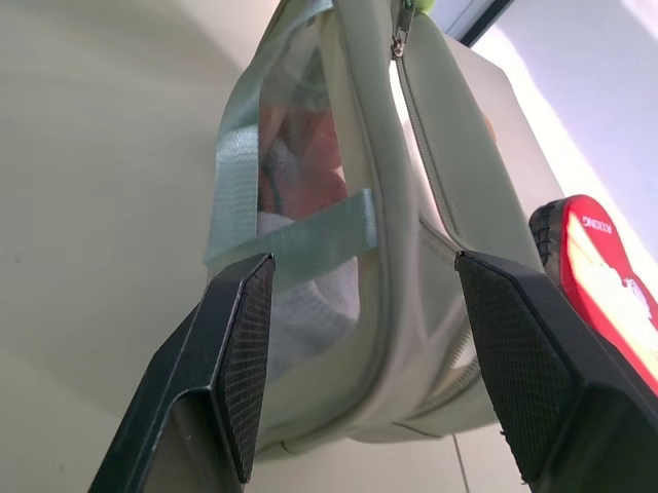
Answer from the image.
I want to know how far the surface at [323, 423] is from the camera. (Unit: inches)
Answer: ~4.9 inches
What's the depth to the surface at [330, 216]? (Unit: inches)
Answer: ~4.9 inches
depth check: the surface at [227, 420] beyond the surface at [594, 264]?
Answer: no
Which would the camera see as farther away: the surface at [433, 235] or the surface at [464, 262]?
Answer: the surface at [433, 235]
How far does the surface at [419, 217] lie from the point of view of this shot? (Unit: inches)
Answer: ~5.0 inches
